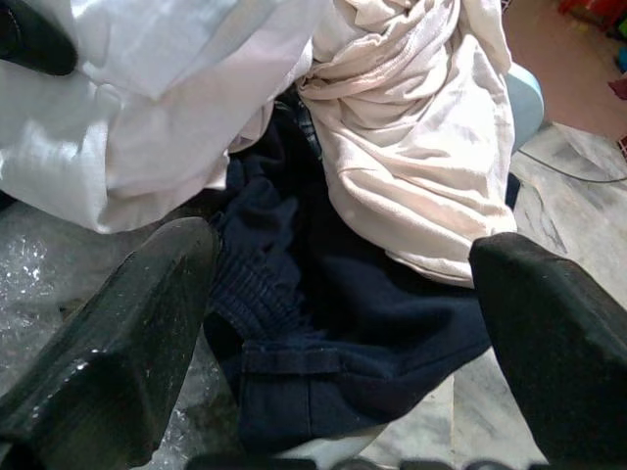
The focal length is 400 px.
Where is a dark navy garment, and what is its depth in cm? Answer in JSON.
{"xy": [333, 324], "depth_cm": 21.4}
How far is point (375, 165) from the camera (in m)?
0.21
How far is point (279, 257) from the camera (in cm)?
23.2
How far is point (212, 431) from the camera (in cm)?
21.8
